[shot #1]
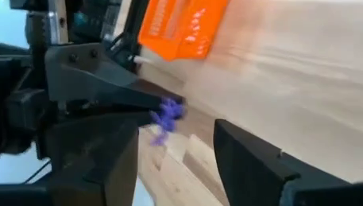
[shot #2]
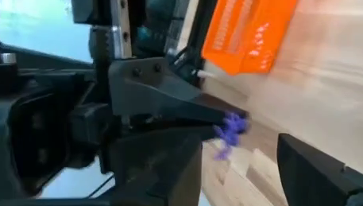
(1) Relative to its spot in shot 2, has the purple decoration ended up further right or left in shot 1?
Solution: Left
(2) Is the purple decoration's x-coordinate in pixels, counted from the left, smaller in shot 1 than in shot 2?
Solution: Yes
